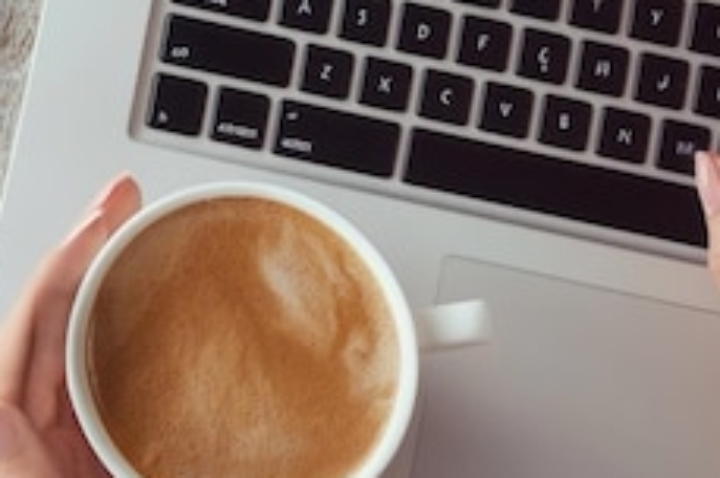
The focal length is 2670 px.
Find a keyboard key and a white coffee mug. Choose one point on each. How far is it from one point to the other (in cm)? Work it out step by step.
Keyboard key: at (558, 187), depth ~ 80.1 cm
White coffee mug: at (397, 407), depth ~ 73.8 cm
Offset across the image ~ 8.4 cm
Depth offset = 80.1 - 73.8 = 6.3 cm
Distance = sqrt(offset across the image**2 + depth offset**2) = sqrt(8.4**2 + 6.3**2) = 10.5 cm
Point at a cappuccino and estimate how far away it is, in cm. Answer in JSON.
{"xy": [243, 356], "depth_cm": 75.0}
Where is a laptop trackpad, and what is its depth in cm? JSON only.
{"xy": [586, 419], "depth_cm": 79.7}
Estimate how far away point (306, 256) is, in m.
0.75
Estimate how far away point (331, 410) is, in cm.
74.5
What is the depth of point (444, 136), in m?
0.80
